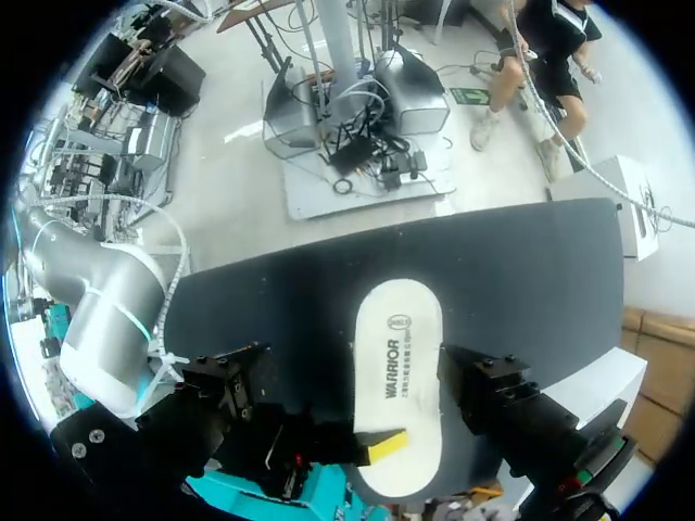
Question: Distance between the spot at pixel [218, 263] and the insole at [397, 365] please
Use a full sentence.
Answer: The estimated distance from the insole at [397, 365] to the spot at pixel [218, 263] is 129.2 cm.

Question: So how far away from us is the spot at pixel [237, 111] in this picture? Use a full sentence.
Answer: The distance between the lens and the spot at pixel [237, 111] is 112.0 cm.

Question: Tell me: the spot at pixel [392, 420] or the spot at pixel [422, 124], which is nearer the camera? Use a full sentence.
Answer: Measured from the camera, the closer of the spot at pixel [392, 420] and the spot at pixel [422, 124] is the spot at pixel [392, 420].

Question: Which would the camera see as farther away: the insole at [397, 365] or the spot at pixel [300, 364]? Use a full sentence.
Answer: In terms of distance to the camera, between the insole at [397, 365] and the spot at pixel [300, 364] the larger belongs to the spot at pixel [300, 364].

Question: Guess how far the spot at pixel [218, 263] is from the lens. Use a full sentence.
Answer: The camera is separated from the spot at pixel [218, 263] by 116.0 cm.

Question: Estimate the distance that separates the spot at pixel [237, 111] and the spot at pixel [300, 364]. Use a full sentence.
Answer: The vector from the spot at pixel [237, 111] to the spot at pixel [300, 364] has a length of 158.9 cm.

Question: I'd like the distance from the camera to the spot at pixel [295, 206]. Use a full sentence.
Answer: From the viewpoint of this photo, the spot at pixel [295, 206] is 101.4 cm away.

